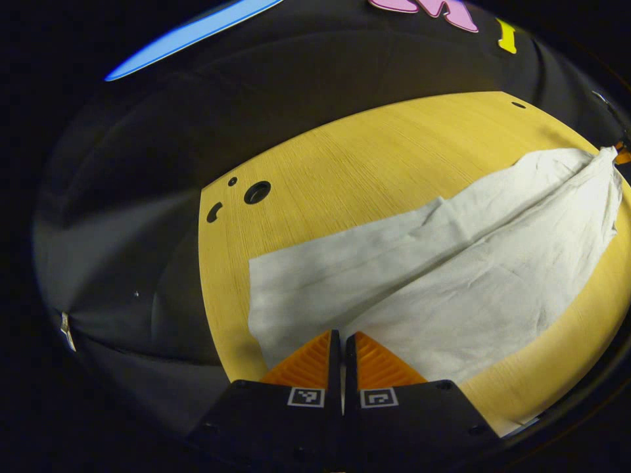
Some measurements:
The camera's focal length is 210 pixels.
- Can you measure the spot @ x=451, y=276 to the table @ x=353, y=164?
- 0.224 m
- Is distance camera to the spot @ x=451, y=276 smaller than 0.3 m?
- Yep
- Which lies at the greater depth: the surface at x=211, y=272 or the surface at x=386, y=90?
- The surface at x=386, y=90
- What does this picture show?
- A gripper with orange fingers is above a piece of white cloth spread on a light wooden tabletop, with dark material behind it and colourful shapes at the top.
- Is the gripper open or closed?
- The gripper looks closed, with its two fingers together.
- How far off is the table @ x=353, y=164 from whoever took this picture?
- 0.294 m
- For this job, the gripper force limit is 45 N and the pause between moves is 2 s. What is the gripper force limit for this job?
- The gripper force limit is 45 N.
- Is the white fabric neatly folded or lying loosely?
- Lying loosely, with creases
